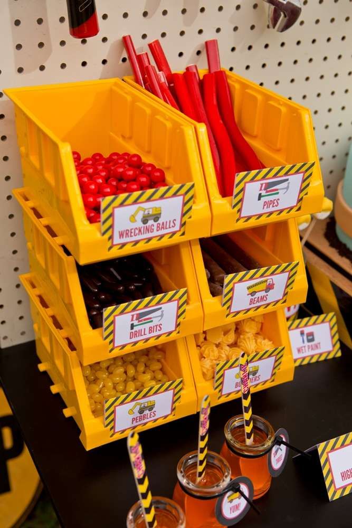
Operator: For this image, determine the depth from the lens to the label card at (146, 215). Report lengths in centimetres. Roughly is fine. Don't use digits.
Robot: Eighty-seven centimetres.
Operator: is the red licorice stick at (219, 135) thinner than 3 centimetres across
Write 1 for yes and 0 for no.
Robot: 1
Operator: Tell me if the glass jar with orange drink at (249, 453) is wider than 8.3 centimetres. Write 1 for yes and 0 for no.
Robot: 0
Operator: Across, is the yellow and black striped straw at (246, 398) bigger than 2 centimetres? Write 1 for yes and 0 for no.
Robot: 0
